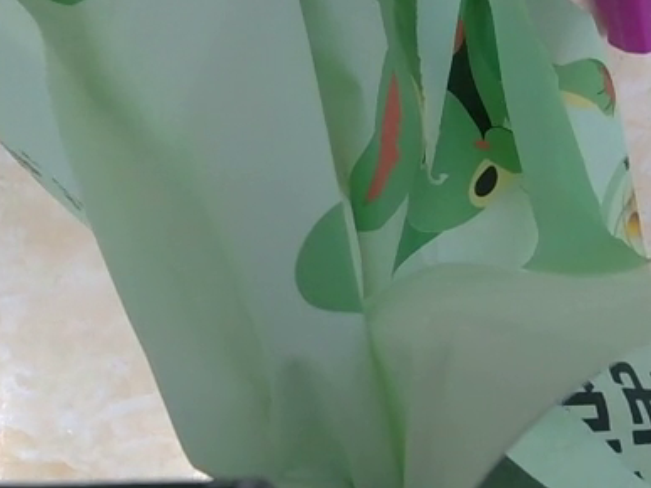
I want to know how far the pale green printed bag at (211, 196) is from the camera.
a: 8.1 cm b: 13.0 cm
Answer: b: 13.0 cm
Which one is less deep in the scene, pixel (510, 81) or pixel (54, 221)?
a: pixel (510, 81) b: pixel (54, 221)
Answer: a: pixel (510, 81)
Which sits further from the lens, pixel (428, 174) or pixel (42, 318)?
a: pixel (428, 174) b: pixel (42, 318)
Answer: b: pixel (42, 318)
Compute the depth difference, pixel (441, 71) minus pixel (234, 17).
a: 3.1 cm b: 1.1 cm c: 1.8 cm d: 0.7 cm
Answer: a: 3.1 cm
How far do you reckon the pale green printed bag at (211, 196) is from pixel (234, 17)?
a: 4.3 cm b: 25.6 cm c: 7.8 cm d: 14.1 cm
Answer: a: 4.3 cm
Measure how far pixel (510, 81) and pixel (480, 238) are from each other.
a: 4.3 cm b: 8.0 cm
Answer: a: 4.3 cm
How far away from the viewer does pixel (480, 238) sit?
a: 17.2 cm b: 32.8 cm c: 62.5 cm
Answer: a: 17.2 cm
